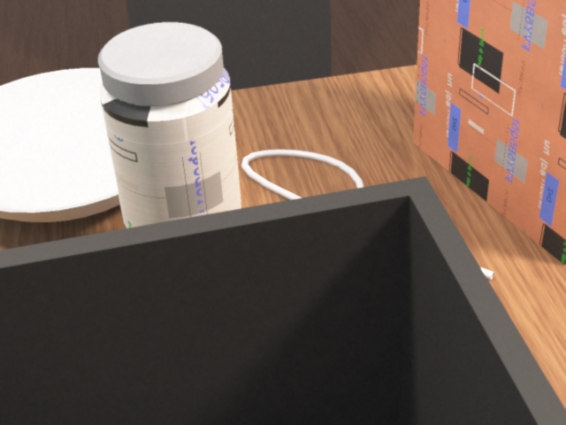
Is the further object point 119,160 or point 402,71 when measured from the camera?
point 402,71

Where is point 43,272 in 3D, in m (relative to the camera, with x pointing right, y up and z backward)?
(-0.078, -0.019, -0.304)

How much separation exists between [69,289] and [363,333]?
0.371 ft

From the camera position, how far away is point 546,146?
1.693 ft

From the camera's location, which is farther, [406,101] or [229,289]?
[406,101]

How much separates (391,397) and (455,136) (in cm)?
25.4

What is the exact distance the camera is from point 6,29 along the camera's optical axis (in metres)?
2.244

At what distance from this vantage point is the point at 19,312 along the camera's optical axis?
31.2cm

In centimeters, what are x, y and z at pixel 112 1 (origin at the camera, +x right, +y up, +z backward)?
(-42.8, 53.0, -234.1)

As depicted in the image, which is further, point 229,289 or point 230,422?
point 230,422

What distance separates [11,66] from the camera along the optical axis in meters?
2.097

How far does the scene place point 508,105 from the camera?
534mm

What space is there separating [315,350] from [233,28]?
1407 millimetres

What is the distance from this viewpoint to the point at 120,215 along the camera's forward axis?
0.595 metres

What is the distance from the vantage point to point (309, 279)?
1.091 feet

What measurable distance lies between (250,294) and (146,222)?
0.158 m

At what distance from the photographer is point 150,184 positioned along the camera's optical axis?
0.457 m

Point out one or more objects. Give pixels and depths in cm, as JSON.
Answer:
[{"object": "bowl", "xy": [55, 148], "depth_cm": 65.2}]
